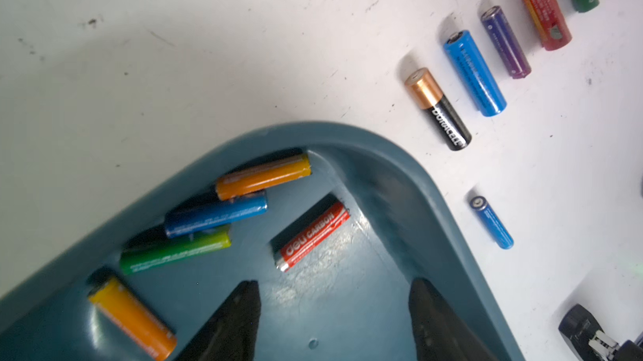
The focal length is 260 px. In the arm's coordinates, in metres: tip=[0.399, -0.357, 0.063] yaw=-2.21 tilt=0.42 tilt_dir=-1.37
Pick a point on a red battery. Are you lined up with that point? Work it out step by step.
Red battery: pixel (314, 235)
Where the gripper would land: (315, 236)
Error right in the picture: about -0.001 m
Error up in the picture: about 0.001 m
Picture right, in the arm's axes = (cos(yaw), sin(yaw)) = (cos(-2.21), sin(-2.21)) = (-0.597, -0.803)
Picture up, in the arm's axes = (-sin(yaw), cos(yaw)) = (0.803, -0.597)
Move = error right * picture right + error up * picture up = -0.001 * (-0.597, -0.803) + 0.001 * (0.803, -0.597) = (0.001, 0.000) m
New position = tip + move = (0.399, -0.357) + (0.001, 0.000) = (0.400, -0.357) m
Distance to move = sqrt(0.001^2 + 0.000^2) = 0.001 m
Lined up (within 0.02 m)? 0.001 < 0.02, so yes
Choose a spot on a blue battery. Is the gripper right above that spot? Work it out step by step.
Blue battery: pixel (216, 215)
Where the gripper would land: (315, 236)
Error right in the picture: about -0.045 m
Error up in the picture: about 0.017 m
Picture right, in the arm's axes = (cos(yaw), sin(yaw)) = (cos(-2.21), sin(-2.21)) = (-0.597, -0.803)
Picture up, in the arm's axes = (-sin(yaw), cos(yaw)) = (0.803, -0.597)
Move = error right * picture right + error up * picture up = -0.045 * (-0.597, -0.803) + 0.017 * (0.803, -0.597) = (0.041, 0.026) m
New position = tip + move = (0.399, -0.357) + (0.041, 0.026) = (0.440, -0.331) m
Distance to move = sqrt(0.041^2 + 0.026^2) = 0.049 m
Lined up (within 0.02 m)? 0.049 >= 0.02, so no
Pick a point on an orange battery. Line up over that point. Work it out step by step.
Orange battery: pixel (264, 176)
Where the gripper would land: (315, 236)
Error right in the picture: about -0.024 m
Error up in the picture: about 0.032 m
Picture right, in the arm's axes = (cos(yaw), sin(yaw)) = (cos(-2.21), sin(-2.21)) = (-0.597, -0.803)
Picture up, in the arm's axes = (-sin(yaw), cos(yaw)) = (0.803, -0.597)
Move = error right * picture right + error up * picture up = -0.024 * (-0.597, -0.803) + 0.032 * (0.803, -0.597) = (0.040, 0.000) m
New position = tip + move = (0.399, -0.357) + (0.040, 0.000) = (0.439, -0.357) m
Distance to move = sqrt(0.040^2 + 0.000^2) = 0.040 m
Already lined up (within 0.02 m)? 0.040 >= 0.02, so no
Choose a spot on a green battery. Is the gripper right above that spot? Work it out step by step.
Green battery: pixel (176, 250)
Where the gripper would land: (315, 236)
Error right in the picture: about -0.062 m
Error up in the picture: about 0.003 m
Picture right, in the arm's axes = (cos(yaw), sin(yaw)) = (cos(-2.21), sin(-2.21)) = (-0.597, -0.803)
Picture up, in the arm's axes = (-sin(yaw), cos(yaw)) = (0.803, -0.597)
Move = error right * picture right + error up * picture up = -0.062 * (-0.597, -0.803) + 0.003 * (0.803, -0.597) = (0.039, 0.048) m
New position = tip + move = (0.399, -0.357) + (0.039, 0.048) = (0.438, -0.309) m
Distance to move = sqrt(0.039^2 + 0.048^2) = 0.062 m
Lined up (within 0.02 m)? 0.062 >= 0.02, so no
